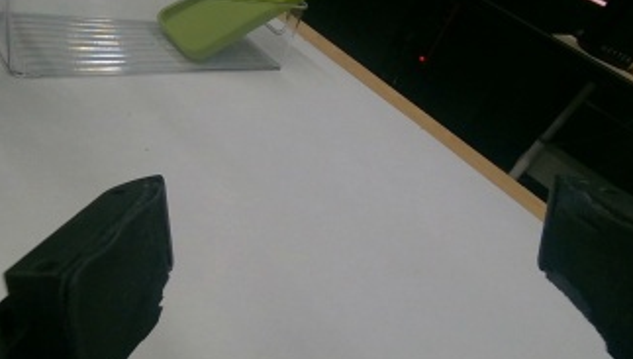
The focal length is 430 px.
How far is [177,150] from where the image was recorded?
29.3cm

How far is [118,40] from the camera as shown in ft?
1.08

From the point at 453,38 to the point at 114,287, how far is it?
1.98 m

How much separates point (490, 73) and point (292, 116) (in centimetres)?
145.9

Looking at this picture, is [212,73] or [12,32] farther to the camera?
[212,73]

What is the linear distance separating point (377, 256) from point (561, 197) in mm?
213

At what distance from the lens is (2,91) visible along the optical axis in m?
0.27

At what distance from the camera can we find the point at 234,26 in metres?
0.39

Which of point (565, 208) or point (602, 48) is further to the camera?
point (602, 48)

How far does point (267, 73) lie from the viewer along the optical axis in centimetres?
44.1

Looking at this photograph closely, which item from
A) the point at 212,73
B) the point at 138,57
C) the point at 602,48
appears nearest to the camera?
the point at 138,57

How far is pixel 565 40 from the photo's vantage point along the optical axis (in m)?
1.08

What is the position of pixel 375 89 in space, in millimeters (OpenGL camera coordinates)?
(78, 120, -562)

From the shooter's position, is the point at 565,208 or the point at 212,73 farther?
the point at 212,73

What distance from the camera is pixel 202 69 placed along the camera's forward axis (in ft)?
1.29

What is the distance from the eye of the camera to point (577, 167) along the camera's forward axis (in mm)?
1533

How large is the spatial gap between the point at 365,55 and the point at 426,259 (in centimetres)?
147.8

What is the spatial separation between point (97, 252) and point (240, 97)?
0.33 m

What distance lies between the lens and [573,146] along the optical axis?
1.63 meters

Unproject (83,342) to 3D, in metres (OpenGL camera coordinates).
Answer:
(-0.033, -0.023, -0.061)

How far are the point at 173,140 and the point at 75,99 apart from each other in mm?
73

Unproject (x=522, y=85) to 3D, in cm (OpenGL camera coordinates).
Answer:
(75.7, 34.6, -155.0)

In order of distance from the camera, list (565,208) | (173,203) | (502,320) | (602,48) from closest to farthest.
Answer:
1. (565,208)
2. (173,203)
3. (502,320)
4. (602,48)
